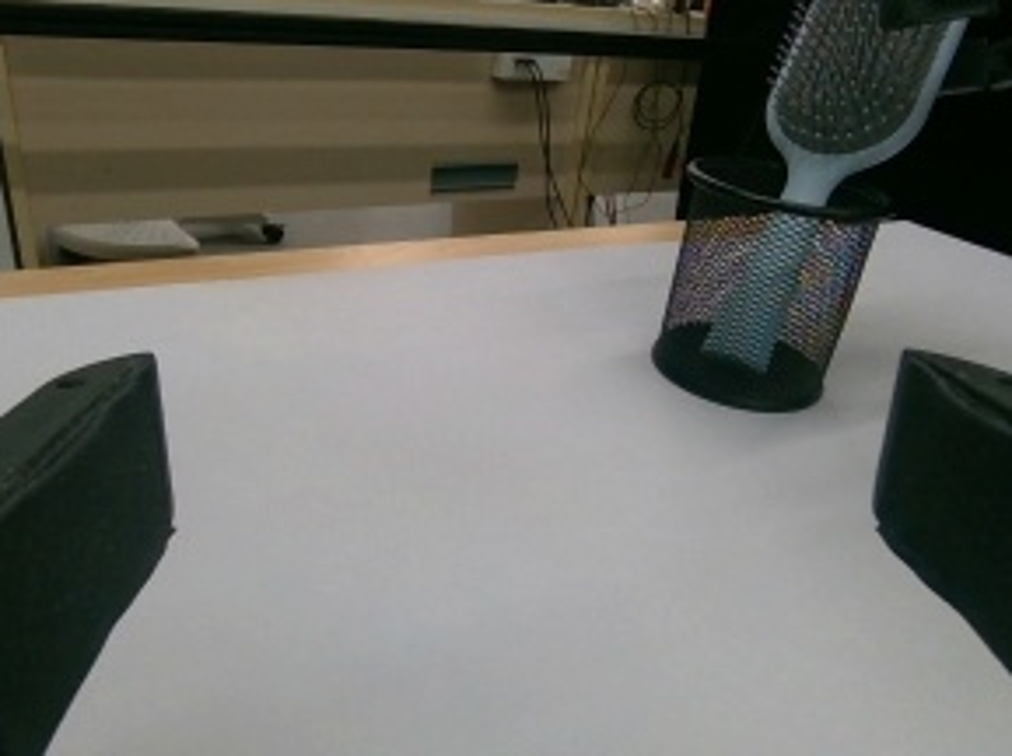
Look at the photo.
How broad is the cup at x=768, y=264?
77 millimeters

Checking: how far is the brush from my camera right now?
347 millimeters

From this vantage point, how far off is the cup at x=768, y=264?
324 millimeters

